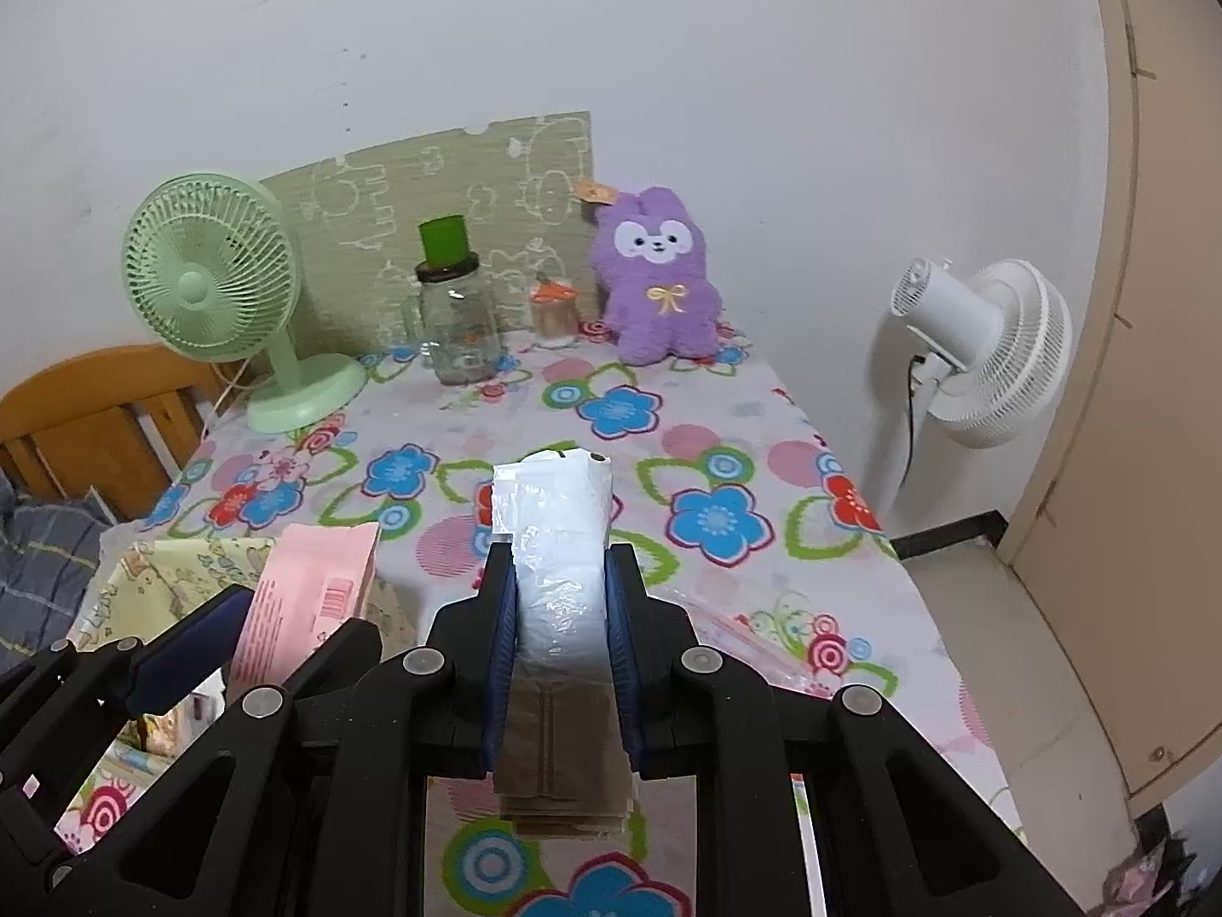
Along the camera's left-right direction, which way would the white fan have to move to get closer to the purple plush bunny: right or left? Format: JSON

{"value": "left"}

The white fan lands on which side, left or right, if the image is flipped side-to-side? Format: JSON

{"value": "left"}

